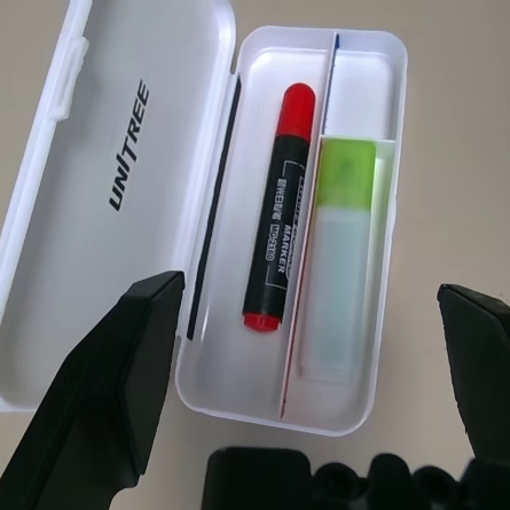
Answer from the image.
Input: teleop here, will the lime-green cap fit between the pads at 2 in open?
Output: yes
